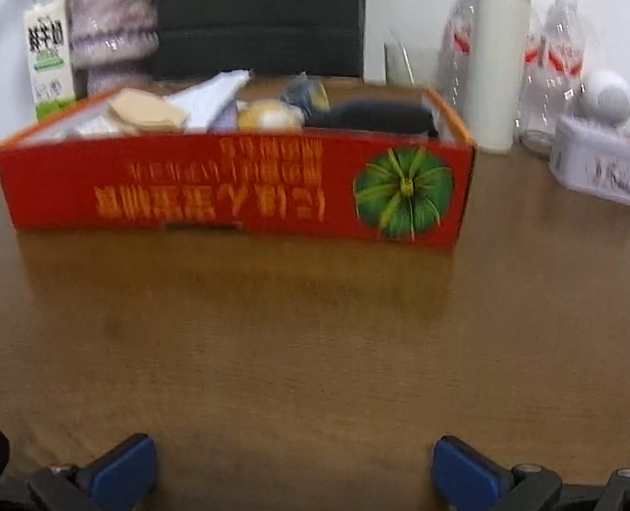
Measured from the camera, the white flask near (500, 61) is 0.447 m away.
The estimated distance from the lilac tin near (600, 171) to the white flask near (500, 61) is 0.155 m.
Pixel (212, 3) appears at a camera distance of 0.493 m.
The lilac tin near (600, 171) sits 0.407 m from the camera.
